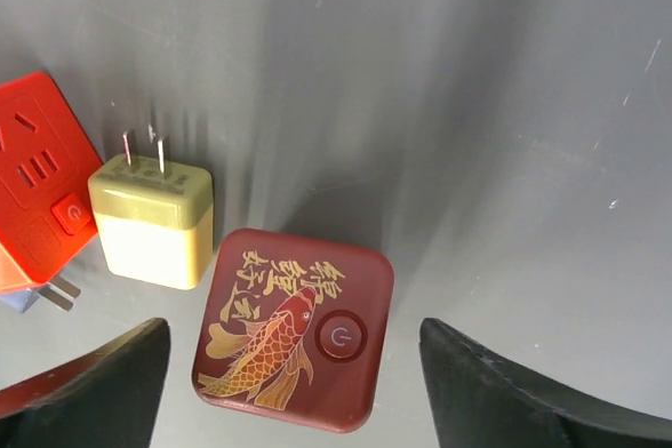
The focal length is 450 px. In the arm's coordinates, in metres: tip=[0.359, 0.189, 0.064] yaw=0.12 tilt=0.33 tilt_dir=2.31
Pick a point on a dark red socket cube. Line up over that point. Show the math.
Dark red socket cube: at (296, 328)
Where the gripper would land: (295, 326)
Gap right in the image ≈ 0.002 m
Gap up in the image ≈ 0.008 m
Image right, in the arm's axes = (cos(yaw), sin(yaw)) = (cos(0.12), sin(0.12)) = (0.993, 0.120)
Image up, in the arm's axes = (-sin(yaw), cos(yaw)) = (-0.120, 0.993)
Move = gap right × image right + gap up × image up = 0.002 × (0.993, 0.120) + 0.008 × (-0.120, 0.993) = (0.001, 0.008) m
Target = tip + move = (0.359, 0.189) + (0.001, 0.008) = (0.360, 0.197) m
Distance to move = √(0.001² + 0.008²) = 0.008 m
Lined up before moving (within 0.02 m)? 0.008 < 0.02, so yes
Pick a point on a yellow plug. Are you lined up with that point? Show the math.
Yellow plug: at (154, 220)
Where the gripper would land: (295, 326)
Gap right in the image ≈ -0.058 m
Gap up in the image ≈ 0.021 m
Image right, in the arm's axes = (cos(yaw), sin(yaw)) = (cos(0.12), sin(0.12)) = (0.993, 0.120)
Image up, in the arm's axes = (-sin(yaw), cos(yaw)) = (-0.120, 0.993)
Move = gap right × image right + gap up × image up = -0.058 × (0.993, 0.120) + 0.021 × (-0.120, 0.993) = (-0.060, 0.014) m
Target = tip + move = (0.359, 0.189) + (-0.060, 0.014) = (0.299, 0.203) m
Distance to move = √((-0.060)² + 0.014²) = 0.062 m
Lined up (within 0.02 m)? 0.062 ≥ 0.02, so no
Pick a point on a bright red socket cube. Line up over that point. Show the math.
Bright red socket cube: at (9, 182)
Where the gripper would land: (295, 326)
Gap right in the image ≈ -0.096 m
Gap up in the image ≈ 0.041 m
Image right, in the arm's axes = (cos(yaw), sin(yaw)) = (cos(0.12), sin(0.12)) = (0.993, 0.120)
Image up, in the arm's axes = (-sin(yaw), cos(yaw)) = (-0.120, 0.993)
Move = gap right × image right + gap up × image up = -0.096 × (0.993, 0.120) + 0.041 × (-0.120, 0.993) = (-0.100, 0.029) m
Target = tip + move = (0.359, 0.189) + (-0.100, 0.029) = (0.259, 0.218) m
Distance to move = √((-0.100)² + 0.029²) = 0.104 m
Lined up before moving (within 0.02 m)? 0.104 ≥ 0.02, so no
